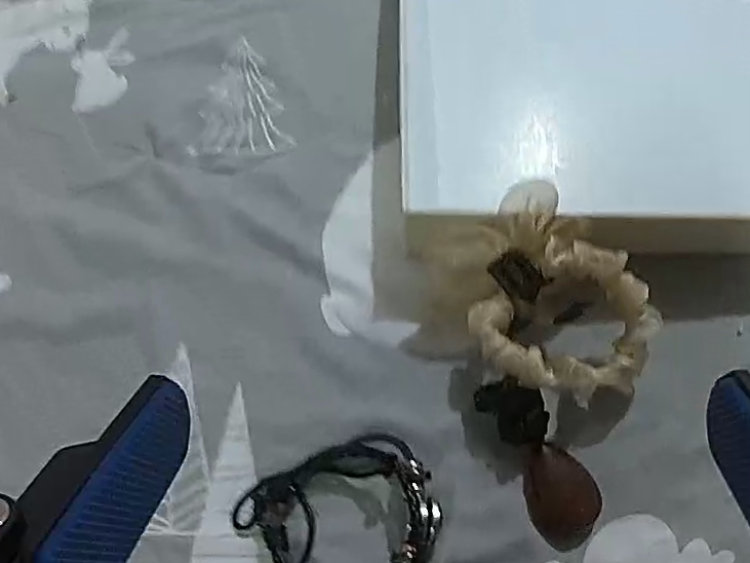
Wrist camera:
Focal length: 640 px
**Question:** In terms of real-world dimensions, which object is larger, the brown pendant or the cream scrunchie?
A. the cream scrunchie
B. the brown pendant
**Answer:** A. the cream scrunchie

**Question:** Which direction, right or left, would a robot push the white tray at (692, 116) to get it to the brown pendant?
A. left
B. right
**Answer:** A. left

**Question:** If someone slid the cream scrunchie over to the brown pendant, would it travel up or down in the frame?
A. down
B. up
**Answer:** A. down

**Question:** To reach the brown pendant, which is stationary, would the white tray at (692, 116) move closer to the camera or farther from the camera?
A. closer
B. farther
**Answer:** A. closer

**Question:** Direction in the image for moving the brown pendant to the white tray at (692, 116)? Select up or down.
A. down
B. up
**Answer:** B. up

